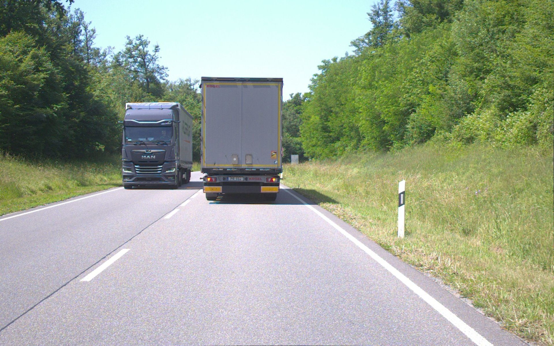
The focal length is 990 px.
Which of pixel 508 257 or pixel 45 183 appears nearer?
pixel 508 257

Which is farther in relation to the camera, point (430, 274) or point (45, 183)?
point (45, 183)

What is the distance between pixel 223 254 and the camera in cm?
1529

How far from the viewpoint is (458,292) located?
1123cm

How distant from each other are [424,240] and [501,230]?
1575 millimetres

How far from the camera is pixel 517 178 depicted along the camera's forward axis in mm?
28509

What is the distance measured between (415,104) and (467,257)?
43.6 m

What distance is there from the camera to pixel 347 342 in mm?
8203

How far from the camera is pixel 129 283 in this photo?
11746 mm

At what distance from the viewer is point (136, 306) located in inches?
393

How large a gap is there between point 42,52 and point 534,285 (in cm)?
5325

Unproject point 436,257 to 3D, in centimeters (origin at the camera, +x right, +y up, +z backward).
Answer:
(243, -131, -1491)

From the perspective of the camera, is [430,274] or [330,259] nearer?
[430,274]

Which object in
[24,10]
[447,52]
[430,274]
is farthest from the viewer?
[24,10]

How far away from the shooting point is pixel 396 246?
53.9ft

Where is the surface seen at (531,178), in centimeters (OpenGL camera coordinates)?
(707, -24, -2723)

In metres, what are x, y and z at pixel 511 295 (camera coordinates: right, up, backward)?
(2.50, -1.33, -10.47)

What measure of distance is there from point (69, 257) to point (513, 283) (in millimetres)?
6472

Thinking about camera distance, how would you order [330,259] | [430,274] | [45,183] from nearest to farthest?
[430,274] → [330,259] → [45,183]

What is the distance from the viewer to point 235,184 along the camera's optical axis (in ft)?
102

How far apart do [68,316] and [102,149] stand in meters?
65.7

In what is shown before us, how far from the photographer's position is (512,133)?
35767 millimetres

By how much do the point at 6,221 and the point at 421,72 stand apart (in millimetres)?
37920
